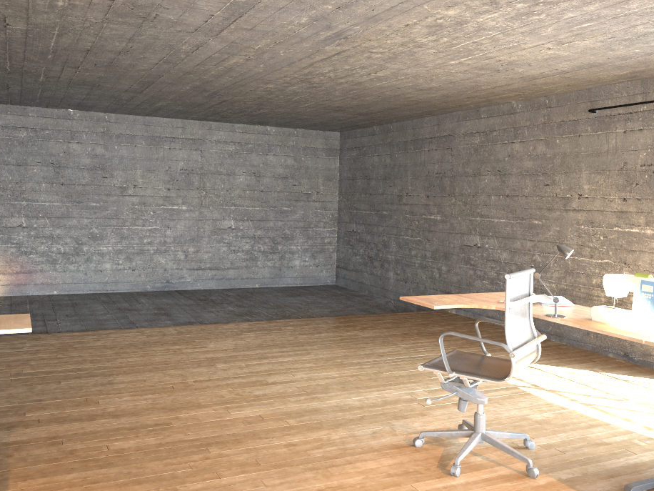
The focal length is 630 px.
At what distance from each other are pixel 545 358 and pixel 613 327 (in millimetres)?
2543

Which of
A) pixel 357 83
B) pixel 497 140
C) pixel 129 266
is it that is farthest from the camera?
pixel 129 266

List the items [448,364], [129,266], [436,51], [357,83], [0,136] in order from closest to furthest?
[448,364], [436,51], [357,83], [0,136], [129,266]

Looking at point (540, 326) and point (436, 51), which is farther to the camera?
point (540, 326)

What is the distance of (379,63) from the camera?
5200 mm

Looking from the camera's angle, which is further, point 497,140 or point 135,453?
point 497,140

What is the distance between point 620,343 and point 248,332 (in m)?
3.48

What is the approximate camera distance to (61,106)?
328 inches

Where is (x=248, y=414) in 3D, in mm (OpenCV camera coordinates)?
(-496, 1048, 4076)

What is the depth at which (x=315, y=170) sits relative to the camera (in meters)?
10.5

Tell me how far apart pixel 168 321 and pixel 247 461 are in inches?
163

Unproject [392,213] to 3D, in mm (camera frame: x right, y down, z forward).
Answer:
(952, -473, 9220)

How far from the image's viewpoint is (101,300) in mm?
8480

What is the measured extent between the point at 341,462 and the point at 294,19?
2.64 metres

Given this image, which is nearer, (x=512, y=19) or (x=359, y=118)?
(x=512, y=19)

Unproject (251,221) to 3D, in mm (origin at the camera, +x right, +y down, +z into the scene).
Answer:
(-1205, -390, 10069)

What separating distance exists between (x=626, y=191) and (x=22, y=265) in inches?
295

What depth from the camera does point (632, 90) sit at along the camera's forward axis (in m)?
5.64

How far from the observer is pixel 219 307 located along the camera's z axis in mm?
8260

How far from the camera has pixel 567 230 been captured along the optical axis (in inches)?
251

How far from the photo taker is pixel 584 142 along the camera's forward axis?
613 centimetres

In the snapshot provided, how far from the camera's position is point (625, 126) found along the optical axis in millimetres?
5720

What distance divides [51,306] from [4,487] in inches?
208
